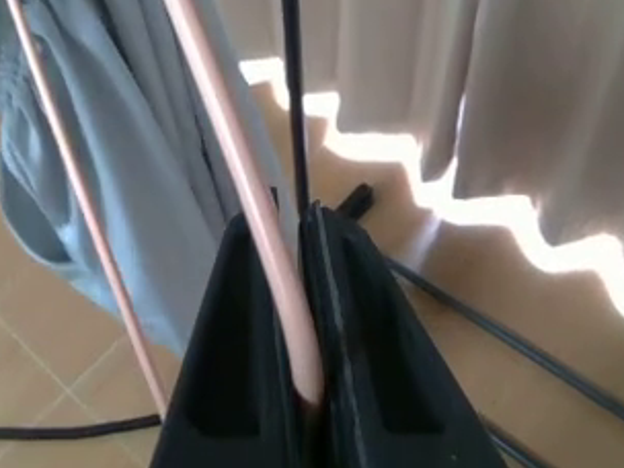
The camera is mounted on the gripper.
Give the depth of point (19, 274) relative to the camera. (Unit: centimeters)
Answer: 132.7 centimeters
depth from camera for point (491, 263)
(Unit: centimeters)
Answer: 128.0 centimeters
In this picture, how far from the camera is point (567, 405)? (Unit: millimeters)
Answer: 1125 millimeters
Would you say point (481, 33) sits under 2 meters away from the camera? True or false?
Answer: true
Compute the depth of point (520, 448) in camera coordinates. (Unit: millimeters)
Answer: 1086 millimeters
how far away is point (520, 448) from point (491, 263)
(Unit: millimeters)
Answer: 344 millimeters
